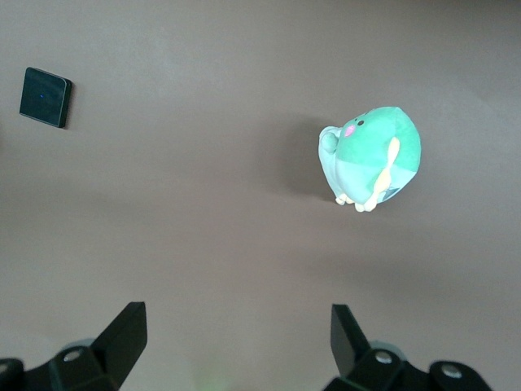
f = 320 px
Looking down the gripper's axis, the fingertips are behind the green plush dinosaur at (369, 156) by 22.5 centimeters.
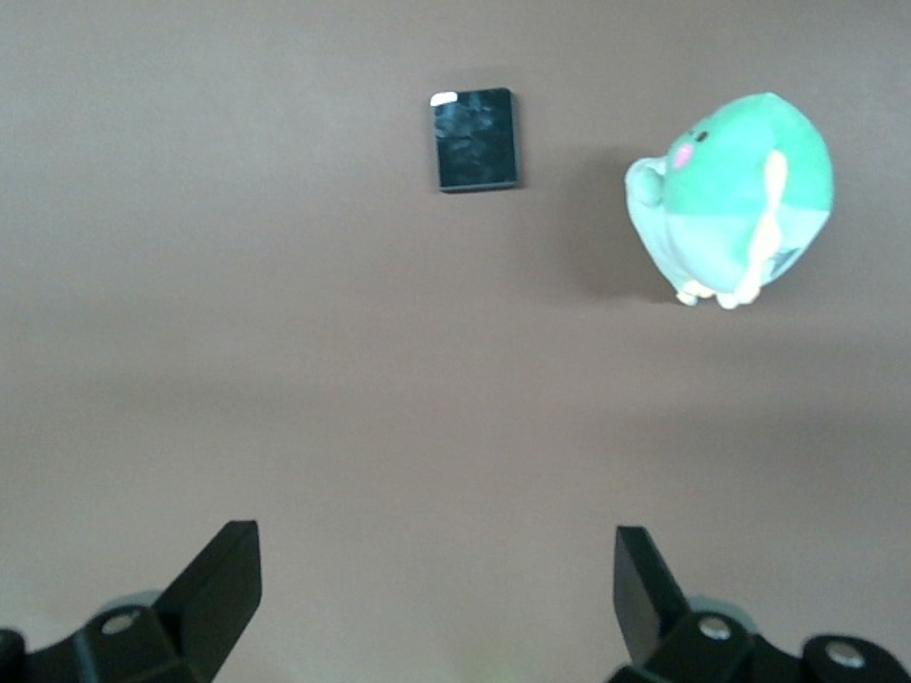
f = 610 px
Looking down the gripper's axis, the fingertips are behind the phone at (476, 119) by 39.5 centimeters.
